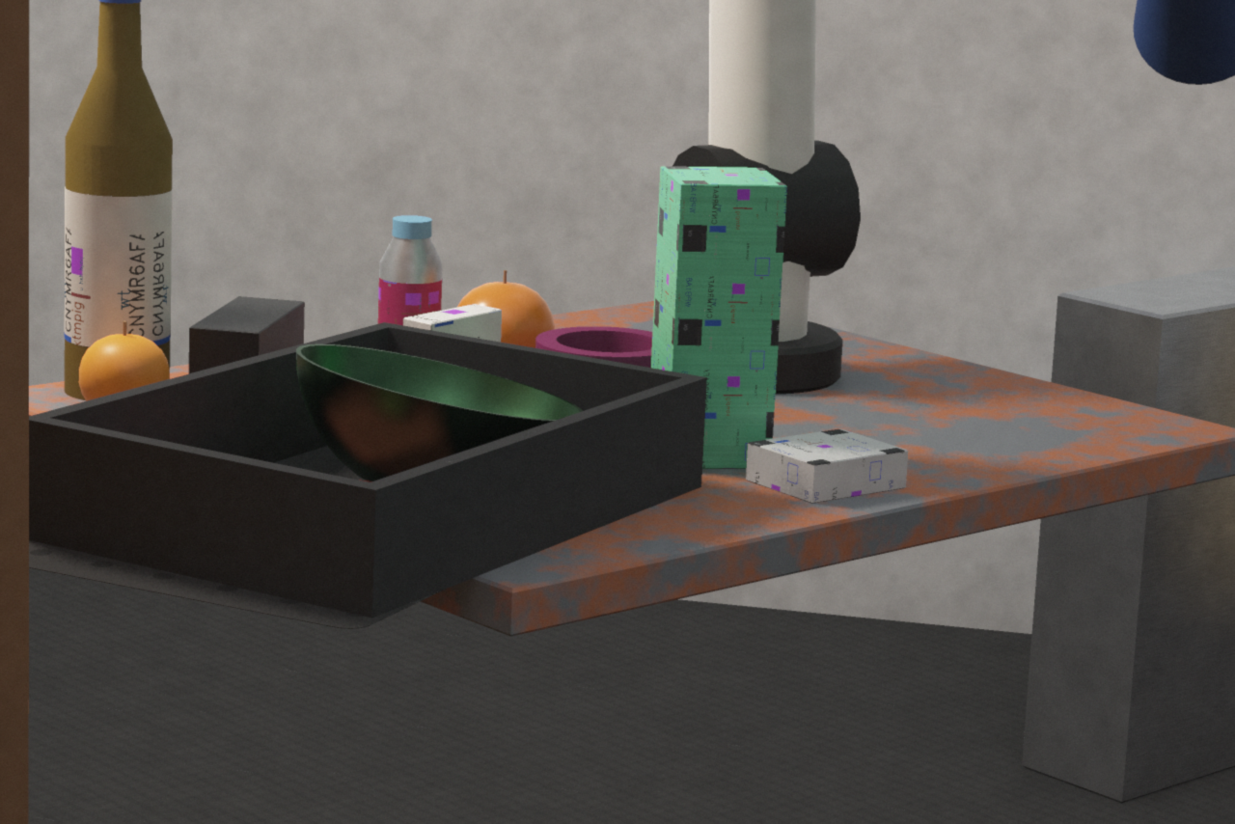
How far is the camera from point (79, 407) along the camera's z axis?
1948 millimetres

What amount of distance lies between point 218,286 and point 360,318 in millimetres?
217

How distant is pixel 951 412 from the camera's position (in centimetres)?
237.3

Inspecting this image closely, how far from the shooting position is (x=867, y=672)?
4317mm

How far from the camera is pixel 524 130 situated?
177.52 inches

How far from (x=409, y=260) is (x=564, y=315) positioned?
26.8 cm

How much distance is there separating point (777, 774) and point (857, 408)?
159.8 centimetres

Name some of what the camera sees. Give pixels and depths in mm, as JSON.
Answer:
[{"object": "bowl", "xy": [407, 423], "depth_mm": 1956}]

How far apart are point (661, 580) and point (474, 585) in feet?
0.41

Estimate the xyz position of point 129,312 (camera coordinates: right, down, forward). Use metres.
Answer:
(-0.348, -0.071, 2.273)

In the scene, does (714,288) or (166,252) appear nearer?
(714,288)

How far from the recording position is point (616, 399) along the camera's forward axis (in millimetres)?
2132

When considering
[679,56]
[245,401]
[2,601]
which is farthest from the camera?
[679,56]

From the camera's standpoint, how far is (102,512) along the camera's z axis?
1.90 meters

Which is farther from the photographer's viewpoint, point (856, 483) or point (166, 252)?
point (166, 252)

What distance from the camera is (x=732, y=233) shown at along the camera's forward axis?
2136 mm

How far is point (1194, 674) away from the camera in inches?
153.61

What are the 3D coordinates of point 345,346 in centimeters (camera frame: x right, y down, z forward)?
(-17.9, -4.3, 210.1)
